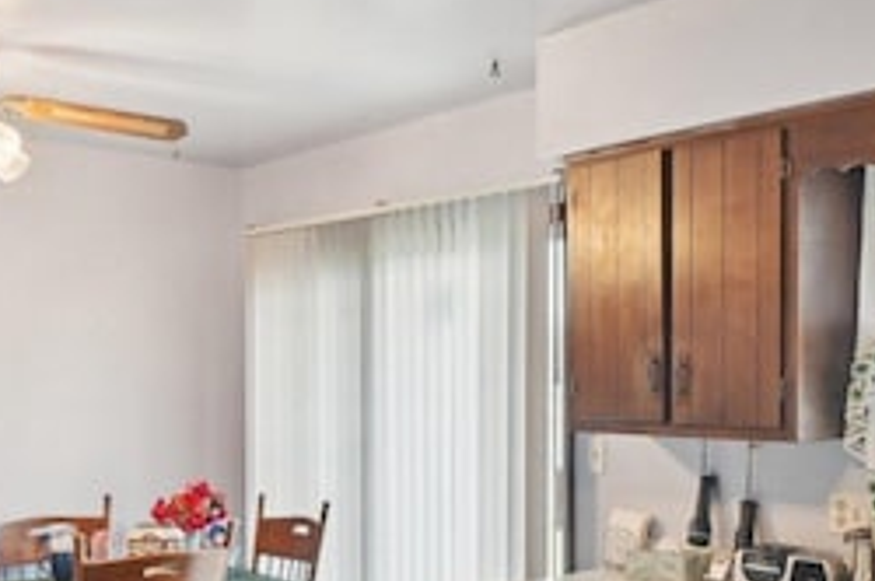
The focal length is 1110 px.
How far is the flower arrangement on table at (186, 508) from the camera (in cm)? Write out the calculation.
Edge pixels: (149, 513), (230, 513)
Physical size ≈ 29.0 cm
Size in the image = 230 − 149 = 81 px
Depth = focal length × physical size / size in the image = 1110 × 29.0 / 81 = 397.4 cm
